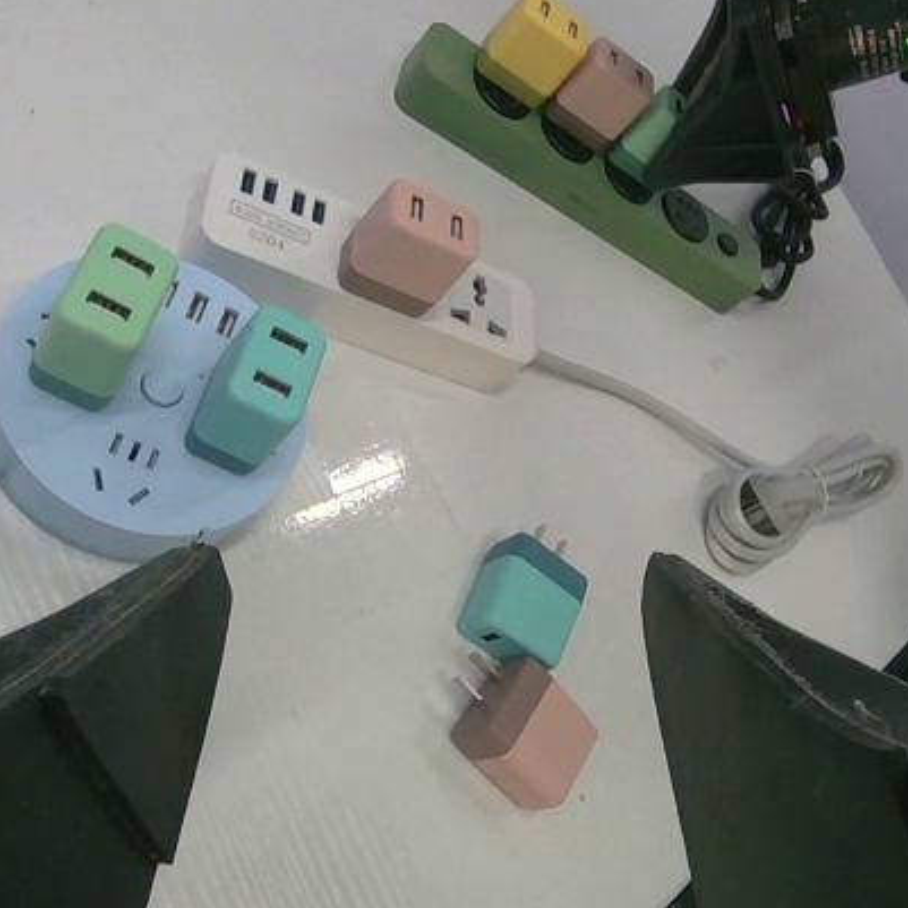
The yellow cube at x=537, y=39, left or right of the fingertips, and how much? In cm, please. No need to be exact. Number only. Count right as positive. +4
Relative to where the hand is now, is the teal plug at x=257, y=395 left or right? left
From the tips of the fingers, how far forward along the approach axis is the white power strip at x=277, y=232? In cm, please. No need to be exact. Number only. 21
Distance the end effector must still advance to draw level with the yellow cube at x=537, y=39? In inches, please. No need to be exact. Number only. 14
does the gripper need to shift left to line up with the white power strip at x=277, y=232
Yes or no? Yes
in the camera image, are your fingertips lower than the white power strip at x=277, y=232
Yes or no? Yes
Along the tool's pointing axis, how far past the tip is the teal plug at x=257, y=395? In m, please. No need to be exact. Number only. 0.10
